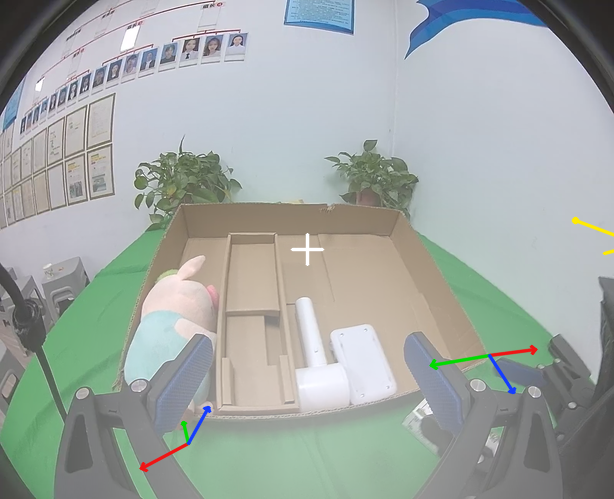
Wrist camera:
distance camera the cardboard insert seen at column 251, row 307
0.326 m
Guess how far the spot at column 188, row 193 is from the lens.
1.053 m
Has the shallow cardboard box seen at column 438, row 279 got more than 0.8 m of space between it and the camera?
no
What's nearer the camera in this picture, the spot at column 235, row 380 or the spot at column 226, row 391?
the spot at column 226, row 391
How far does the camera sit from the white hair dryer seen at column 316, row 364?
0.278 m
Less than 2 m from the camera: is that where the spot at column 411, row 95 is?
yes
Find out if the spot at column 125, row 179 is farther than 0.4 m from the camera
yes
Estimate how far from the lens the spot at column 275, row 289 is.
0.355 m
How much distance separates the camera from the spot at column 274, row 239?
0.420 m
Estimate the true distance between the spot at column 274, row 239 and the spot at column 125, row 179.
1.330 m
